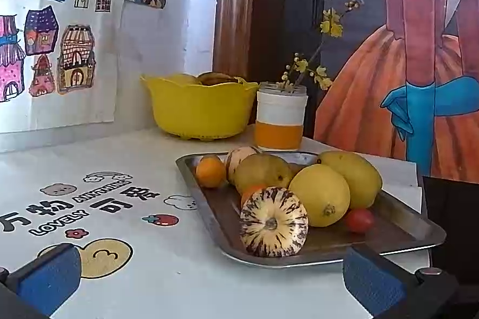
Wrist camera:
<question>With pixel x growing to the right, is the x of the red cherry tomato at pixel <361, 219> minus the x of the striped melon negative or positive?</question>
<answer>Positive.</answer>
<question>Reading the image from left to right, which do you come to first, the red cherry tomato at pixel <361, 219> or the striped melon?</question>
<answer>The striped melon.</answer>
